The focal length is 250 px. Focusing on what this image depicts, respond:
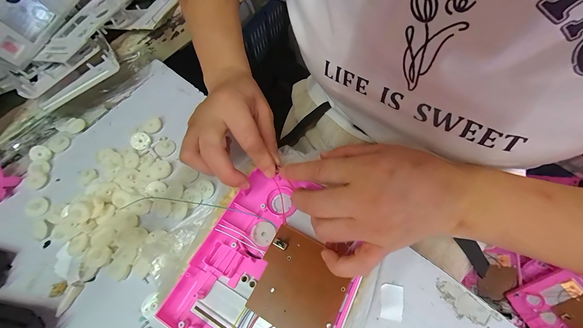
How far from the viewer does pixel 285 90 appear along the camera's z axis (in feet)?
3.561

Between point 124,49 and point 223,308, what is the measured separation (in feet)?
1.319

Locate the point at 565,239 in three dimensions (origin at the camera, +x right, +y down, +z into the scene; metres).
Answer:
(0.189, 0.052, 0.171)

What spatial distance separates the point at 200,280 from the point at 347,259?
128mm

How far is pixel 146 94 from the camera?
0.363 meters

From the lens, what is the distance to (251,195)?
0.255 m

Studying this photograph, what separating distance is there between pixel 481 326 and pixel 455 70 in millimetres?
226

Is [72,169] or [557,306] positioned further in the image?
[557,306]

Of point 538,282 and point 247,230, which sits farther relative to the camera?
point 538,282

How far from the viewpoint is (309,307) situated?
199 mm

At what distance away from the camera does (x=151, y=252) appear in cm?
25.5

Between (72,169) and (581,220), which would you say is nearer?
(581,220)

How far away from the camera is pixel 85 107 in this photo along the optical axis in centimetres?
35.5

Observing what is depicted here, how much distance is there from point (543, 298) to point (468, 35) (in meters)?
0.616

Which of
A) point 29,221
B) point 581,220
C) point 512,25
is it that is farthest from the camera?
point 29,221

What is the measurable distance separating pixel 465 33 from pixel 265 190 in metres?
0.200

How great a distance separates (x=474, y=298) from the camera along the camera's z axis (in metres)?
0.231

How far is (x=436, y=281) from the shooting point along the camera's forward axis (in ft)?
0.786

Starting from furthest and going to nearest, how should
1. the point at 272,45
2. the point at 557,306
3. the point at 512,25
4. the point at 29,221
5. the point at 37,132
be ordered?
the point at 272,45
the point at 557,306
the point at 37,132
the point at 29,221
the point at 512,25

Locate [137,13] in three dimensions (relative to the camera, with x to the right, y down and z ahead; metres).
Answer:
(-0.259, -0.253, 0.416)

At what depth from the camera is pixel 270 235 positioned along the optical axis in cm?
23.6

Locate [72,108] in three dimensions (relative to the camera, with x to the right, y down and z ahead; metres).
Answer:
(-0.308, -0.078, 0.349)

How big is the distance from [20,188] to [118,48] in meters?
0.233
